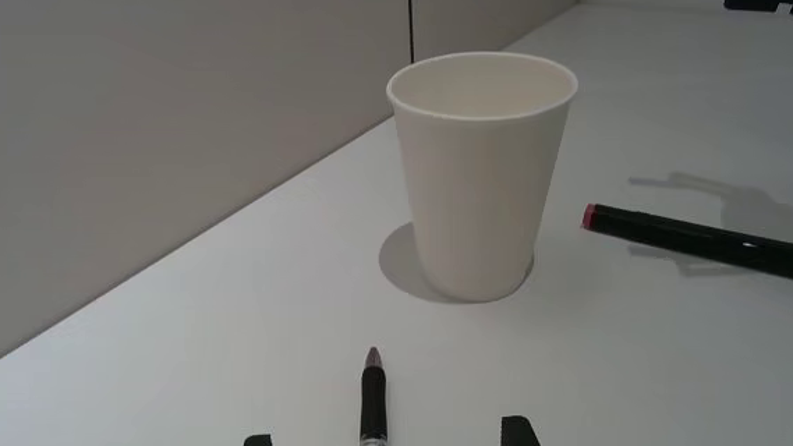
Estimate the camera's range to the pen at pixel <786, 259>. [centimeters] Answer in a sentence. The camera is separated from the pen at pixel <786, 259> by 28.7 cm.
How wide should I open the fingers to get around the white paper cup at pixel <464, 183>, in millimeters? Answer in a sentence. The breadth of the white paper cup at pixel <464, 183> is about 71 mm.
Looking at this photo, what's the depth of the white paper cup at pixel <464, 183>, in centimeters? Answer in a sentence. From where the picture was taken, the white paper cup at pixel <464, 183> is about 24.4 cm away.
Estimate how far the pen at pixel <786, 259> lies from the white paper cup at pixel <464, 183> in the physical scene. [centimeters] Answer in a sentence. The white paper cup at pixel <464, 183> and the pen at pixel <786, 259> sit about 18.7 cm from each other.
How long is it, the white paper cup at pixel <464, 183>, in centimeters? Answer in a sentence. Tip to tip, the white paper cup at pixel <464, 183> measures about 12.3 cm.
